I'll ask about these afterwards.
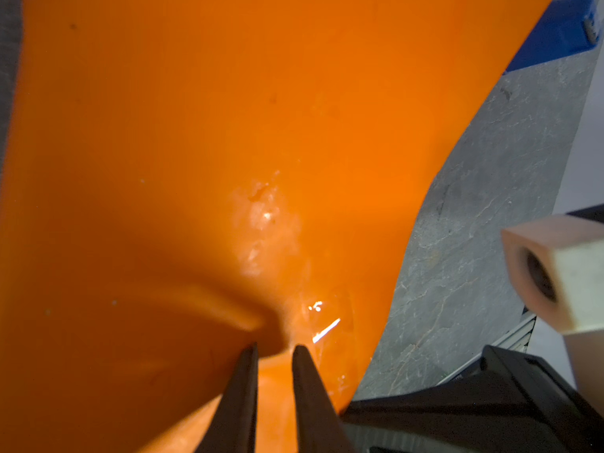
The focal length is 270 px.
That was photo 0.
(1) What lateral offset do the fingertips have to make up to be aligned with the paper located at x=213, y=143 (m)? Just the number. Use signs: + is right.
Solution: -0.013
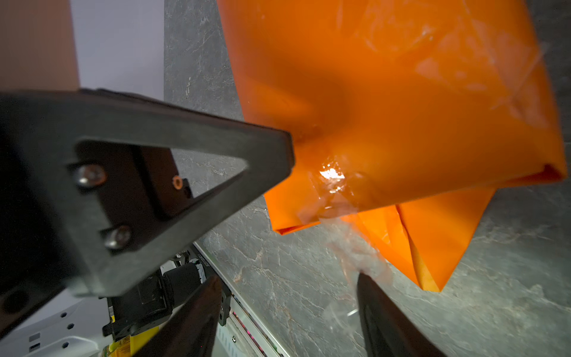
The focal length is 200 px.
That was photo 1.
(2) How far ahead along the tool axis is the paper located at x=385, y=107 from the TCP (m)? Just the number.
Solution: 0.024
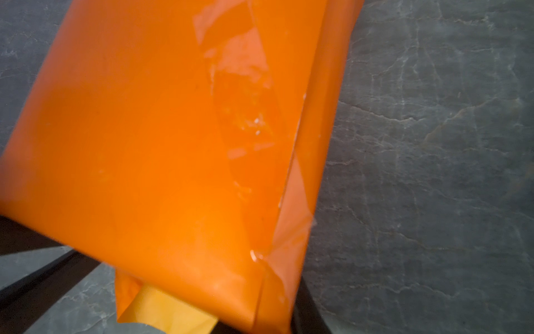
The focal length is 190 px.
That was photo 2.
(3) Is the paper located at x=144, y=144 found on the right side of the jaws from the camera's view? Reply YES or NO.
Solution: NO
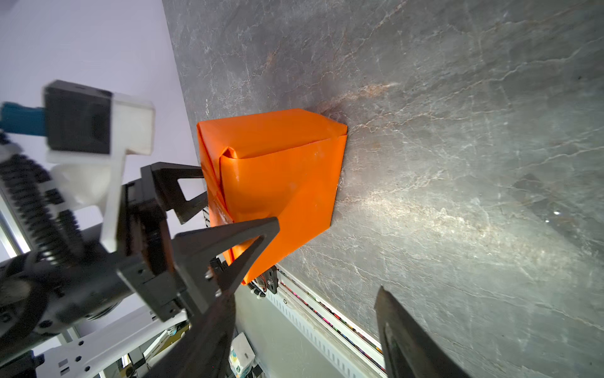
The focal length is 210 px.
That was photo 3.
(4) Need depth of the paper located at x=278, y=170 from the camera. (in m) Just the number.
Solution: 0.180
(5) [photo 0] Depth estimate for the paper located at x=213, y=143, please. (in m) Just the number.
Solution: 0.065
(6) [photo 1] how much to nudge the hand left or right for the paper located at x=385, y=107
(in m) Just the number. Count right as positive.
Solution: +0.042
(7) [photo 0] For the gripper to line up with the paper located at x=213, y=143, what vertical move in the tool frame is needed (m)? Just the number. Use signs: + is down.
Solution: -0.072
